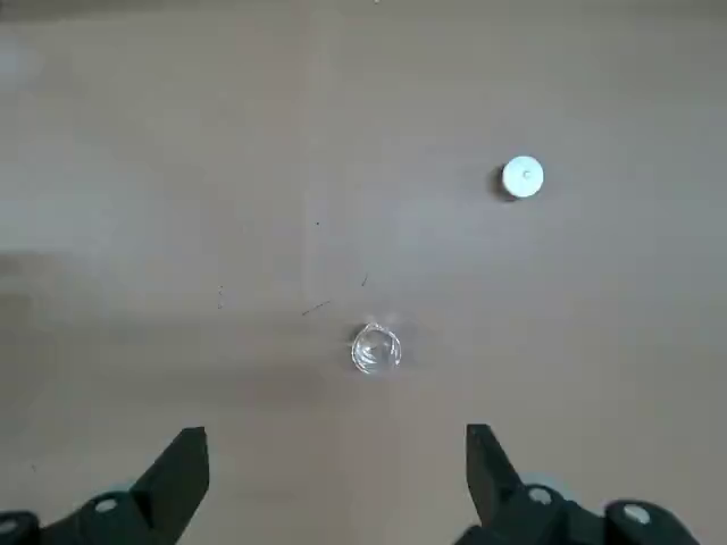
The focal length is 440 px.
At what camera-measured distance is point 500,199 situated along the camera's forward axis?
59.3 centimetres

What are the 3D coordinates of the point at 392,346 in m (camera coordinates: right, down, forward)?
(0.037, 0.099, 0.599)

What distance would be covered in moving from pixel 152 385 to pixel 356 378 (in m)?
0.28

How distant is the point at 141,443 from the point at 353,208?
438 millimetres

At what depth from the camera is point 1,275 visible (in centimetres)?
59.9

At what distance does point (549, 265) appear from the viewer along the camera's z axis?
595 millimetres

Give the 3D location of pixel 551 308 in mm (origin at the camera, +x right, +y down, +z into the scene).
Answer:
(254, 46, 596)

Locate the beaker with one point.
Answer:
(374, 350)

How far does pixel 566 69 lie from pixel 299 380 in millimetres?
556

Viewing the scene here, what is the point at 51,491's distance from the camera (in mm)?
606

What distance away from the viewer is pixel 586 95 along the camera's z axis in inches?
23.19

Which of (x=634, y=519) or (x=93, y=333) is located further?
(x=93, y=333)

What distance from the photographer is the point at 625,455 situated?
23.62 inches

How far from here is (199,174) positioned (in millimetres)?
595

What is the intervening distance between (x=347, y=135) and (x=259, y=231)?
17.5 centimetres

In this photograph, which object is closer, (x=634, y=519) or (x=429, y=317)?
(x=634, y=519)

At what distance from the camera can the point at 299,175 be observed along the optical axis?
59.5 centimetres
